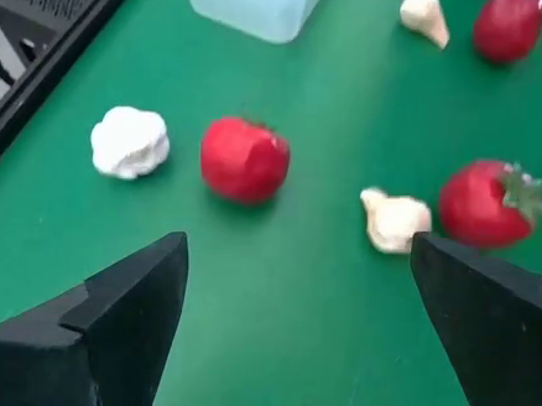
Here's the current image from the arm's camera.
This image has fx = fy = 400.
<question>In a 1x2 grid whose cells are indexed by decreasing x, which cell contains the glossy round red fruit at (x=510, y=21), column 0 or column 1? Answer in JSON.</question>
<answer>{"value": "column 0"}</answer>
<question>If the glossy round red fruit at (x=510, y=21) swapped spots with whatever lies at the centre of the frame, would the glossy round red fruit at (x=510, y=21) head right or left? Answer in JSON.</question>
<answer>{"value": "left"}</answer>
